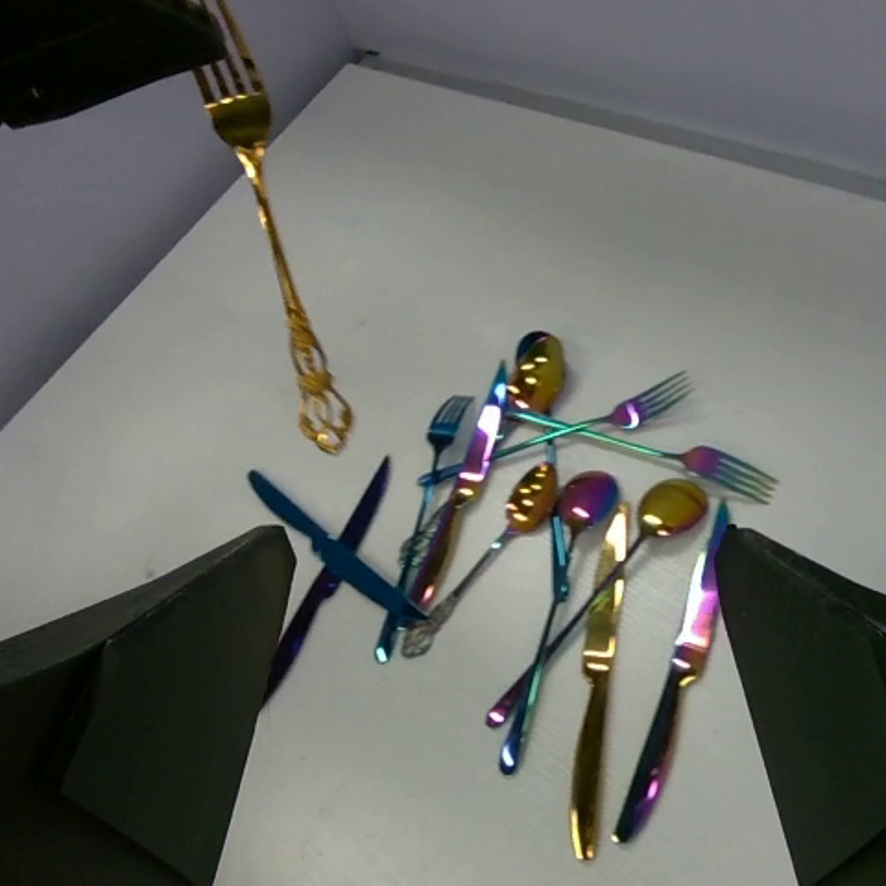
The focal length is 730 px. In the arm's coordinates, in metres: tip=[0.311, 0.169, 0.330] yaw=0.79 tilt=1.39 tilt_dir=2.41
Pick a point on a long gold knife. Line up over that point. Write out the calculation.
Long gold knife: pixel (606, 610)
Where the gripper would land: (653, 749)
Error right in the picture ≈ -0.021 m
Error up in the picture ≈ 0.084 m
Picture right, in the arm's axes = (cos(yaw), sin(yaw)) = (cos(0.79), sin(0.79)) = (0.704, 0.710)
Picture up, in the arm's axes = (-sin(yaw), cos(yaw)) = (-0.710, 0.704)
Move = error right × picture right + error up × picture up = -0.021 × (0.704, 0.710) + 0.084 × (-0.710, 0.704) = (-0.074, 0.044) m
Goal = tip + move = (0.311, 0.169) + (-0.074, 0.044) = (0.237, 0.213) m
Length of the move = √((-0.074)² + 0.044²) = 0.086 m
Lined up already (within 0.02 m)? 0.086 ≥ 0.02, so no
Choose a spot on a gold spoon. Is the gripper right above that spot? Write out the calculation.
Gold spoon: pixel (532, 499)
Where the gripper would land: (653, 749)
Error right in the picture ≈ -0.065 m
Error up in the picture ≈ 0.162 m
Picture right, in the arm's axes = (cos(yaw), sin(yaw)) = (cos(0.79), sin(0.79)) = (0.704, 0.710)
Picture up, in the arm's axes = (-sin(yaw), cos(yaw)) = (-0.710, 0.704)
Move = error right × picture right + error up × picture up = -0.065 × (0.704, 0.710) + 0.162 × (-0.710, 0.704) = (-0.161, 0.068) m
Goal = tip + move = (0.311, 0.169) + (-0.161, 0.068) = (0.150, 0.237) m
Length of the move = √((-0.161)² + 0.068²) = 0.175 m
Lined up (within 0.02 m)? 0.175 ≥ 0.02, so no
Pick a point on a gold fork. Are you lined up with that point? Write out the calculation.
Gold fork: pixel (237, 102)
Where the gripper would land: (653, 749)
Error right in the picture ≈ -0.119 m
Error up in the picture ≈ 0.216 m
Picture right, in the arm's axes = (cos(yaw), sin(yaw)) = (cos(0.79), sin(0.79)) = (0.704, 0.710)
Picture up, in the arm's axes = (-sin(yaw), cos(yaw)) = (-0.710, 0.704)
Move = error right × picture right + error up × picture up = -0.119 × (0.704, 0.710) + 0.216 × (-0.710, 0.704) = (-0.237, 0.068) m
Goal = tip + move = (0.311, 0.169) + (-0.237, 0.068) = (0.074, 0.237) m
Length of the move = √((-0.237)² + 0.068²) = 0.247 m
Lined up (within 0.02 m)? 0.247 ≥ 0.02, so no
